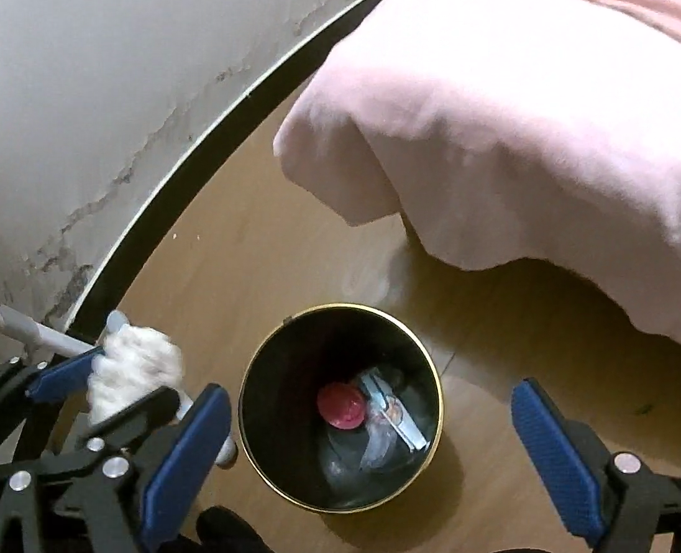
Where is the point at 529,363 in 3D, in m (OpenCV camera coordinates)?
(0.323, 0.150, 0.590)

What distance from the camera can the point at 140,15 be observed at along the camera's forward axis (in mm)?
631

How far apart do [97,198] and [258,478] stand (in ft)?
2.436

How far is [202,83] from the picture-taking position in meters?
0.869

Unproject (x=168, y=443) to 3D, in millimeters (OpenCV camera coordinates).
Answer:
(-43, 40, 81)

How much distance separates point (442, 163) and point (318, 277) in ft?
1.603

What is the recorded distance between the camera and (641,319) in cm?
33.6

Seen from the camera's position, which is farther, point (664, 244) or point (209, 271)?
point (209, 271)

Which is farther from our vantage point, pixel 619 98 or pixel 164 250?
pixel 164 250

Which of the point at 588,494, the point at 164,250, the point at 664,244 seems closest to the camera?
the point at 588,494

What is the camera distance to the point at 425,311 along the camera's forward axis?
2.254 feet

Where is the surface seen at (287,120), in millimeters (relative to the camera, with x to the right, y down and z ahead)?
(-62, -178, 411)

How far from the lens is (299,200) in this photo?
885mm

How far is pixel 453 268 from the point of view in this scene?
70.6cm

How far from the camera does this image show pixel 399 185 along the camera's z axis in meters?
0.391

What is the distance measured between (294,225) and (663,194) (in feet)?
2.418

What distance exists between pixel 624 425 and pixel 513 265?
0.369m

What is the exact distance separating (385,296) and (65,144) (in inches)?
31.21

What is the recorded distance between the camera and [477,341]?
2.083 feet

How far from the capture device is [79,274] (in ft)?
2.753

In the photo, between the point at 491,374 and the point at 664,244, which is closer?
the point at 664,244

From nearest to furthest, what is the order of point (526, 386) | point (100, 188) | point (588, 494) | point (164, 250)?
point (588, 494) → point (526, 386) → point (100, 188) → point (164, 250)

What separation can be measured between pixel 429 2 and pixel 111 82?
707mm
